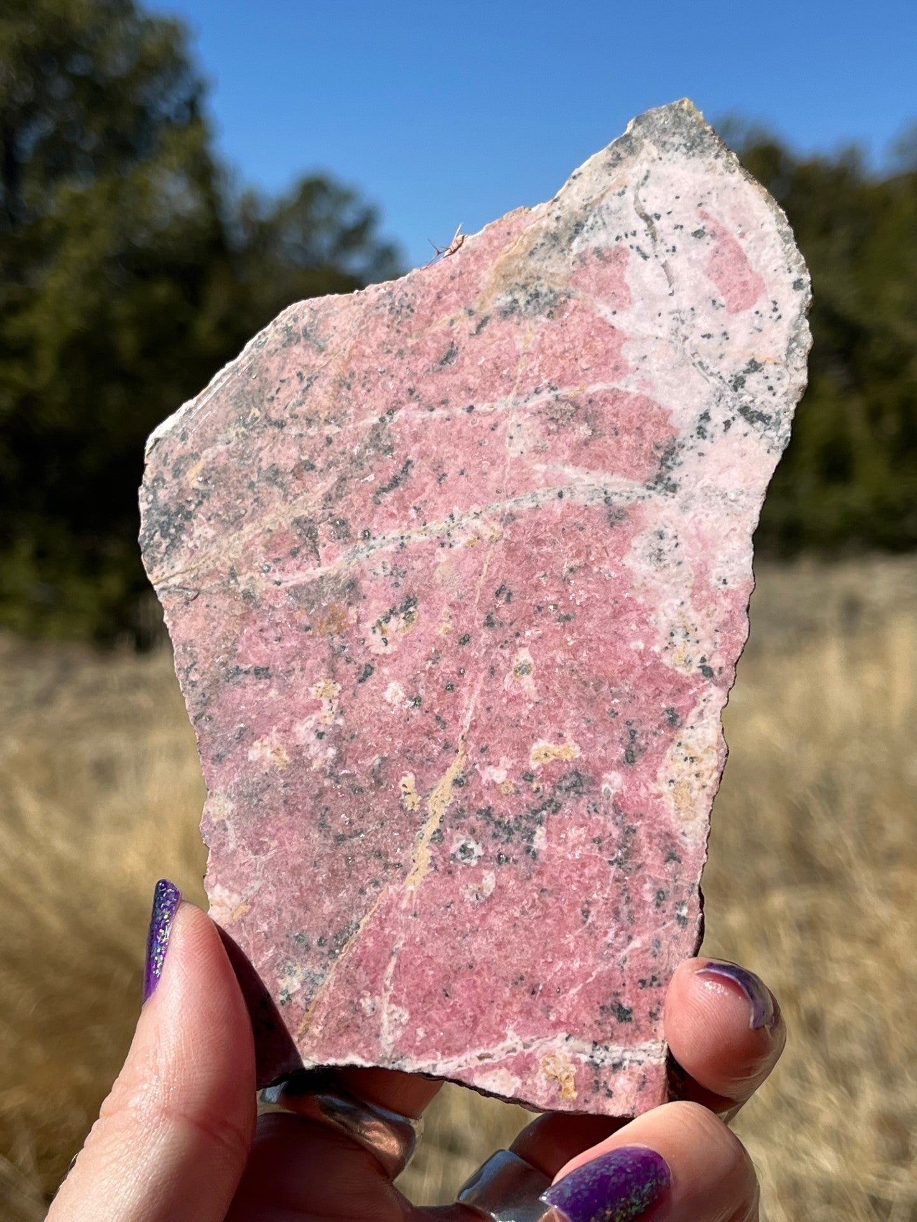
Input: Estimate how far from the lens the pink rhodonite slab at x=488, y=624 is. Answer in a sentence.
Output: The pink rhodonite slab at x=488, y=624 lies at roughly 6.4 inches from the camera.
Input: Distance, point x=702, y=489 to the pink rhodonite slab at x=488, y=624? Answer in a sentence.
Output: The Euclidean distance from point x=702, y=489 to the pink rhodonite slab at x=488, y=624 measures 1.2 inches.
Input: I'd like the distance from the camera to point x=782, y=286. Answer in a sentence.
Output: Relative to the camera, point x=782, y=286 sits at a depth of 6.3 inches.
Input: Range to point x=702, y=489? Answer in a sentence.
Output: The camera is separated from point x=702, y=489 by 6.2 inches.
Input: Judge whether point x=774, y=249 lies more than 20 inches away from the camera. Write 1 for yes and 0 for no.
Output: 0
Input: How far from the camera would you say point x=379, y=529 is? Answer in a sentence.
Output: Point x=379, y=529 is at a depth of 6.7 inches.
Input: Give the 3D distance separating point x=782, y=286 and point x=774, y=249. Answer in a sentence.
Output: The straight-line distance between point x=782, y=286 and point x=774, y=249 is 0.2 inches.
